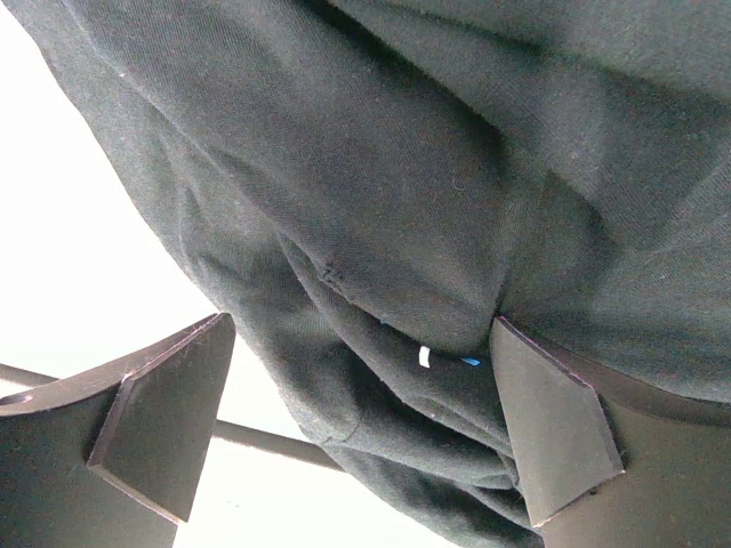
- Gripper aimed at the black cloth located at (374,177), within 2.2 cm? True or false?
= False
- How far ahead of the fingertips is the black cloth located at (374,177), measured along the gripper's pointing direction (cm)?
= 2.1
